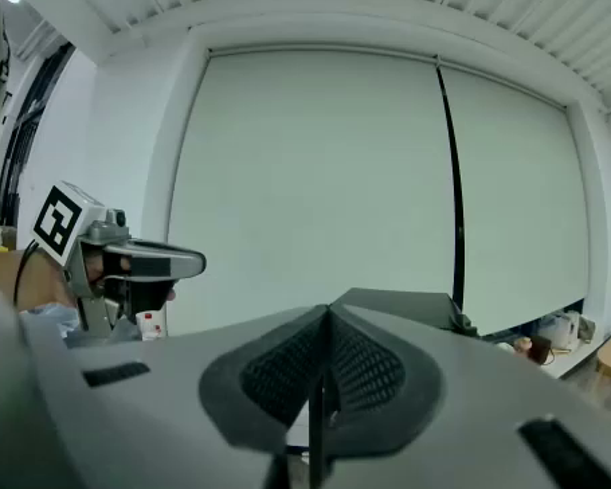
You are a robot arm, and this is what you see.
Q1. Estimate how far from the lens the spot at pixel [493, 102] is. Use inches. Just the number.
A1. 36.7

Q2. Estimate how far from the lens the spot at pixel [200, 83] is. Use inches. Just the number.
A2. 43.6

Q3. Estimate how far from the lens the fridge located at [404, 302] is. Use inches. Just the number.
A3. 23.9

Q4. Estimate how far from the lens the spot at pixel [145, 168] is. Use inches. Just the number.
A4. 36.6

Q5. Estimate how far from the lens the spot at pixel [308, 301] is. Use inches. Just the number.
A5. 43.9

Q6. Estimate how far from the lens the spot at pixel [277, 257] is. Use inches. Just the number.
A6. 43.9

